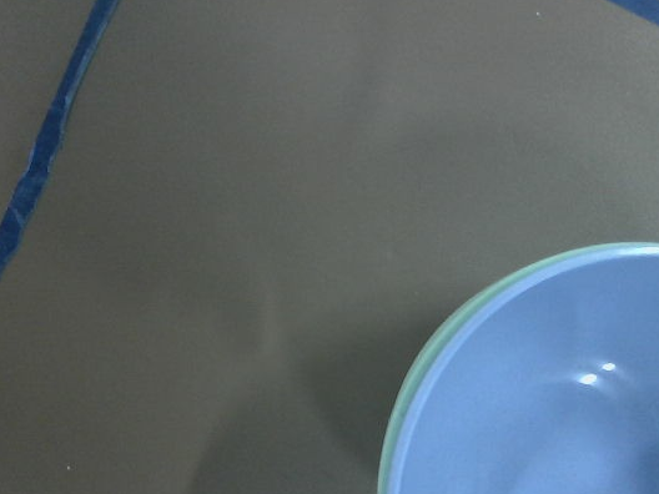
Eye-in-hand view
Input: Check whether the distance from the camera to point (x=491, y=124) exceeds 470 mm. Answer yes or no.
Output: no
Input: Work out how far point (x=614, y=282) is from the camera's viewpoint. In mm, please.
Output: Close to 179 mm.
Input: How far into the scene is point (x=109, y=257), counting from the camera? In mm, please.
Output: Its depth is about 226 mm.
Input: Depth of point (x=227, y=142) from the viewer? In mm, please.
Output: About 227 mm from the camera.
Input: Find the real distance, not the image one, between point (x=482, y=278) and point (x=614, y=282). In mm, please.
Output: It comes to 57 mm.
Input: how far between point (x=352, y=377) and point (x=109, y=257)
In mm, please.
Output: roughly 105 mm
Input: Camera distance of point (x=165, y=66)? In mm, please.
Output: That's 227 mm.
